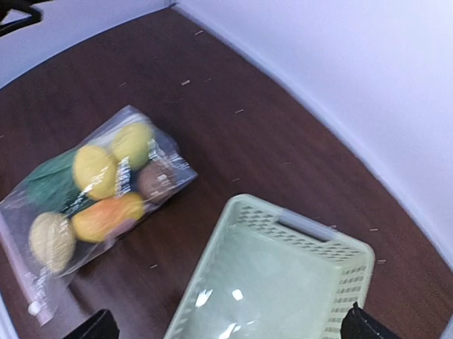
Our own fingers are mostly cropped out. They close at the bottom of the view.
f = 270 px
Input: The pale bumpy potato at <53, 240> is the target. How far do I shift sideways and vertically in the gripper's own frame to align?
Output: left by 9.3 in, down by 4.0 in
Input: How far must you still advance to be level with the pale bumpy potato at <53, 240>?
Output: 7.4 in
